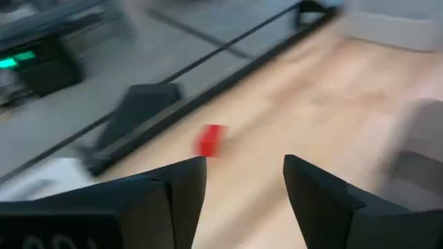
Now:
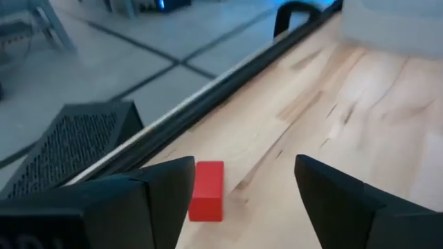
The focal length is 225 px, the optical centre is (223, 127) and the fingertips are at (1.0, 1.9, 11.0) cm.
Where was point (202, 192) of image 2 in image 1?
[204, 139]
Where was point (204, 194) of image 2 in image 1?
[204, 140]
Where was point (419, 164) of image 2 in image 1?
[354, 136]
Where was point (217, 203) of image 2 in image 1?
[211, 146]
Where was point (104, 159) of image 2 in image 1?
[146, 124]
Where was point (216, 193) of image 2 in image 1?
[212, 140]
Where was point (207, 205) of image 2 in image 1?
[205, 147]
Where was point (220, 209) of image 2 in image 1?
[213, 149]
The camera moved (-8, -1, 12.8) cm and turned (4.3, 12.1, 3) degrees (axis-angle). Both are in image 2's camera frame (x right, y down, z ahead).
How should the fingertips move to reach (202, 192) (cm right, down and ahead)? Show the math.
Same point in image 1: (204, 139)
Lens distortion: small
Corrected for the turn = (204, 139) rotated by (-4.3, -12.1, -3) degrees = (155, 159)
Parallax in x = 155 - 202 = -47 px
Pixels from centre = 155 - 223 = -68 px
Depth = (focal length × move right - pixels from centre × move ahead) / parallax = (225 × (-8) - (-68) × 12.8) / (-47) = (-1800 - (-870.4)) / (-47) = -929.6 / (-47) = 19.8 cm
Right of the camera = (x - centre x) × depth / focal length = (202 - 223) × 19.8 / 225 = -1.8 cm
Down from the camera = (y - centre y) × depth / focal length = (192 - 127) × 19.8 / 225 = 5.7 cm
From the fingertips = (right, down, depth) - fingertips = (-1.8, 5.7, 19.8) - (1.0, 1.9, 11.0) = (-2.8, 3.8, 8.8) cm
Between the fingers? no
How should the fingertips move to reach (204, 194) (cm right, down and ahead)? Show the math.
Same point in image 1: (204, 140)
Lens distortion: small
Corrected for the turn = (204, 140) rotated by (-4.3, -12.1, -3) degrees = (155, 160)
Parallax in x = 155 - 204 = -49 px
Pixels from centre = 155 - 223 = -68 px
Depth = (focal length × move right - pixels from centre × move ahead) / parallax = (225 × (-8) - (-68) × 12.8) / (-49) = (-1800 - (-870.4)) / (-49) = -929.6 / (-49) = 19.0 cm
Right of the camera = (x - centre x) × depth / focal length = (204 - 223) × 19.0 / 225 = -1.6 cm
Down from the camera = (y - centre y) × depth / focal length = (194 - 127) × 19.0 / 225 = 5.7 cm
From the fingertips = (right, down, depth) - fingertips = (-1.6, 5.7, 19.0) - (1.0, 1.9, 11.0) = (-2.6, 3.8, 8.0) cm
Between the fingers? no
